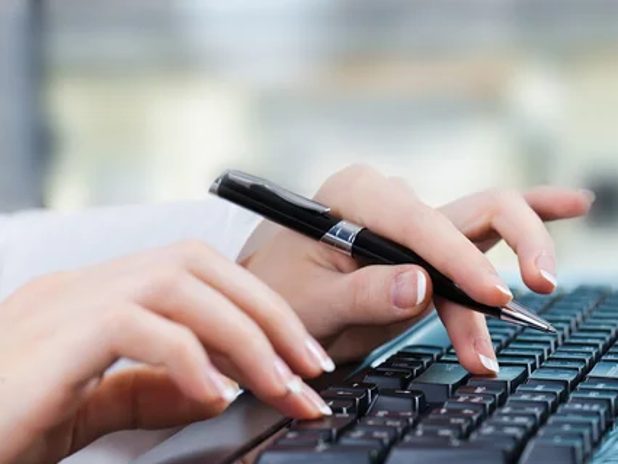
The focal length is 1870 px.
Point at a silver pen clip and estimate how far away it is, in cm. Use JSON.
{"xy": [271, 188], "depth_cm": 68.7}
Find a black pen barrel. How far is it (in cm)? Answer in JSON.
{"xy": [407, 256], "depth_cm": 66.6}
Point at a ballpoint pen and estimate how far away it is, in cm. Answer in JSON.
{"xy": [352, 239], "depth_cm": 67.6}
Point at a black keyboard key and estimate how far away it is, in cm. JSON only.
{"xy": [316, 461], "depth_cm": 49.9}
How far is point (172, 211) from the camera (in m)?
0.840
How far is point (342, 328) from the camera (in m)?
0.701
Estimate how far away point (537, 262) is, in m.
0.666
